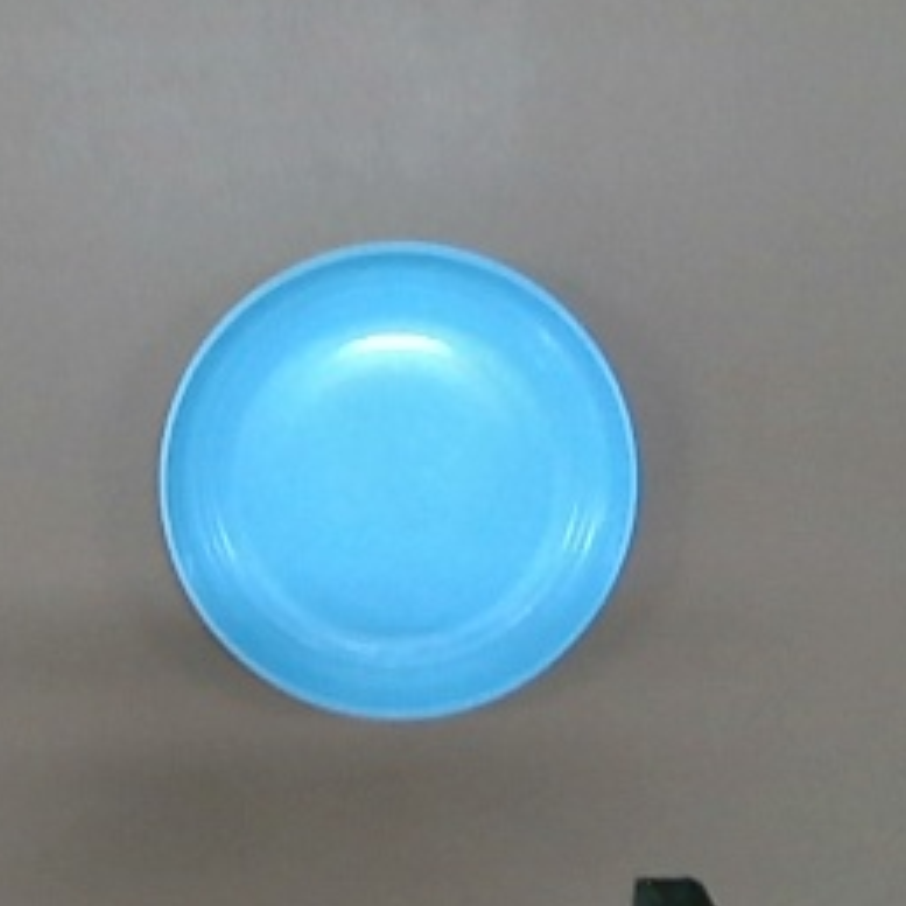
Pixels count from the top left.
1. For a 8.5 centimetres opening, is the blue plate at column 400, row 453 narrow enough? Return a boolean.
False
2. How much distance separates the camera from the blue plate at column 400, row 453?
~579 millimetres.
